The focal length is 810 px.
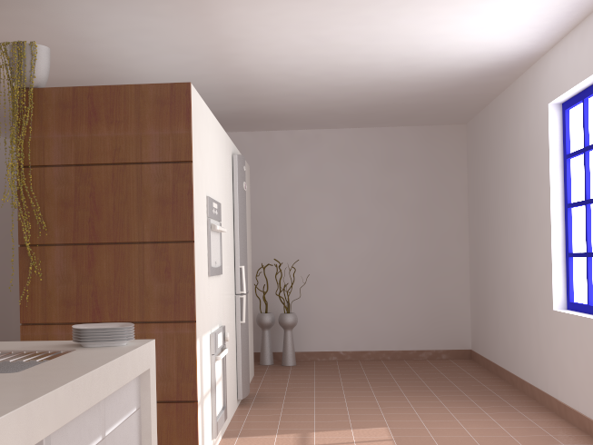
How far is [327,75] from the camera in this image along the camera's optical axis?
20.4ft

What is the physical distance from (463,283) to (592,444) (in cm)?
404

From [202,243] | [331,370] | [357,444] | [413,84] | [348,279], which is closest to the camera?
[202,243]

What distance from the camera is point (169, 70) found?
589cm

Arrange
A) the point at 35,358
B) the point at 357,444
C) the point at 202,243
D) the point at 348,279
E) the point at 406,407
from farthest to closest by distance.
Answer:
the point at 348,279 > the point at 406,407 > the point at 357,444 > the point at 202,243 > the point at 35,358

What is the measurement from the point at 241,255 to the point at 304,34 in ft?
5.84

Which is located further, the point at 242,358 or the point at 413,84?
the point at 413,84

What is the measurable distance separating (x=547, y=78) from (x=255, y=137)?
147 inches

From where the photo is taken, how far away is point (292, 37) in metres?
5.14

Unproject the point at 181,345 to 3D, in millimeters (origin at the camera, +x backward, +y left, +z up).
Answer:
(-3986, 577, -616)

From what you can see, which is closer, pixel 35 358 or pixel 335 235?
pixel 35 358

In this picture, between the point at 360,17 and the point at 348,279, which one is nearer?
the point at 360,17

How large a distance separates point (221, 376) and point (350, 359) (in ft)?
12.8

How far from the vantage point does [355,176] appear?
874cm

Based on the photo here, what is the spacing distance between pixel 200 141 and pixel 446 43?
1976mm

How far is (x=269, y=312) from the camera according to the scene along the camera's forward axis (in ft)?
27.8

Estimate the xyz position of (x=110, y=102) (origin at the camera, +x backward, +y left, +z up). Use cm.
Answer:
(-405, 94, 61)

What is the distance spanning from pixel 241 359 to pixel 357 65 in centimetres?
232

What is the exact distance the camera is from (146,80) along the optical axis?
20.3 ft

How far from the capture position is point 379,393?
649cm

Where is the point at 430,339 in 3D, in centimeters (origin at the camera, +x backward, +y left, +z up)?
(-864, -143, -125)

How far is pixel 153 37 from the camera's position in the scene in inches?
198

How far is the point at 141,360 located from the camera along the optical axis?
2865 mm
